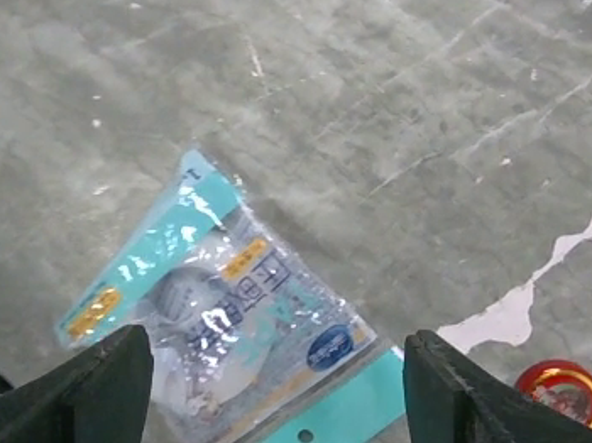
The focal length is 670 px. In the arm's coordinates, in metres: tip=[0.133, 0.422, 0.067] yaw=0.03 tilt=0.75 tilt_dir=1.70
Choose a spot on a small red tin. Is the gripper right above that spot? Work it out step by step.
Small red tin: at (560, 391)
Spot straight below the gripper: (306, 298)
Error right in the picture ≈ 0.075 m
Error up in the picture ≈ -0.027 m
Picture right, in the arm's axes = (cos(yaw), sin(yaw)) = (cos(0.03), sin(0.03)) = (1.000, 0.030)
Picture up, in the arm's axes = (-sin(yaw), cos(yaw)) = (-0.030, 1.000)
Move = error right · picture right + error up · picture up = 0.075 · (1.000, 0.030) + (-0.027) · (-0.030, 1.000) = (0.076, -0.025) m
Goal = tip + move = (0.133, 0.422) + (0.076, -0.025) = (0.209, 0.397) m
Length of the move = √(0.076² + (-0.025)²) = 0.080 m
Lined up (within 0.02 m)? 0.080 ≥ 0.02, so no
